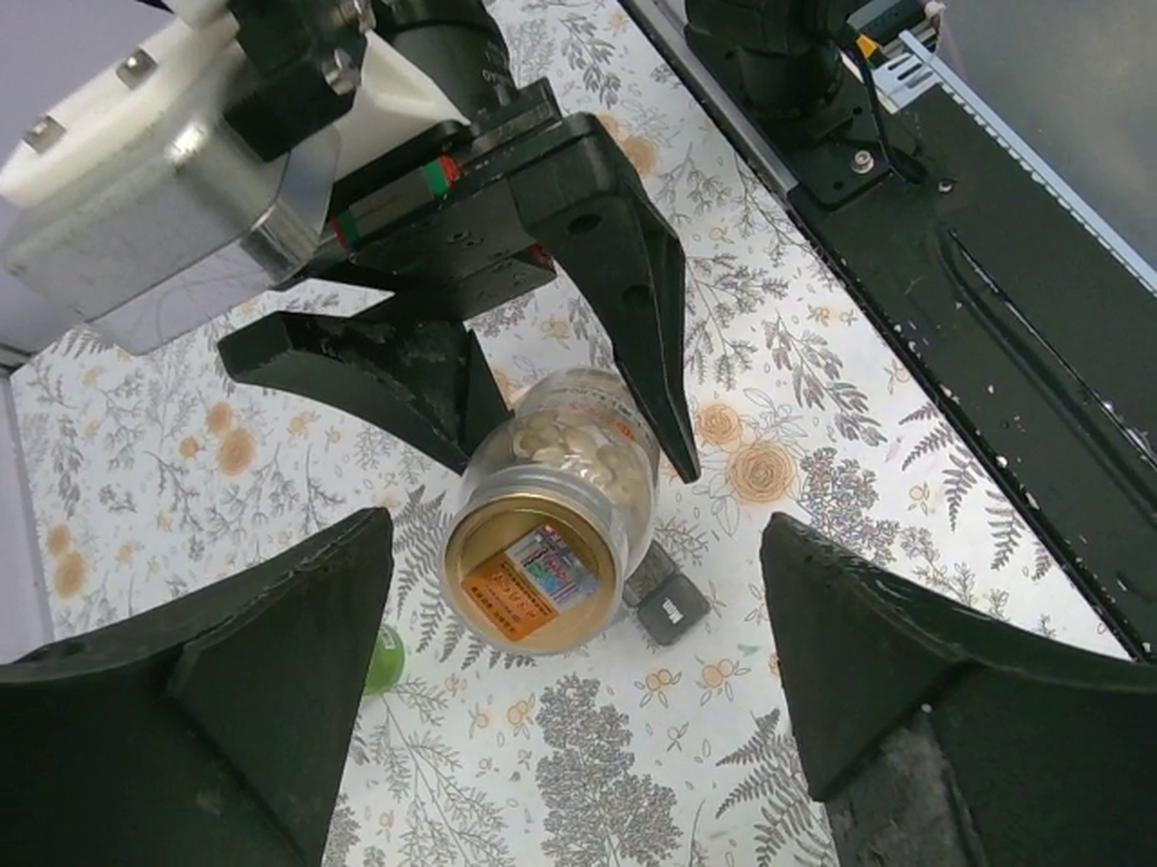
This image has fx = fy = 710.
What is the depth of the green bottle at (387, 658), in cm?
47.0
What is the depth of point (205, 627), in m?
0.083
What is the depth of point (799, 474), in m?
0.436
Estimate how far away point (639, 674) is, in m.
0.439
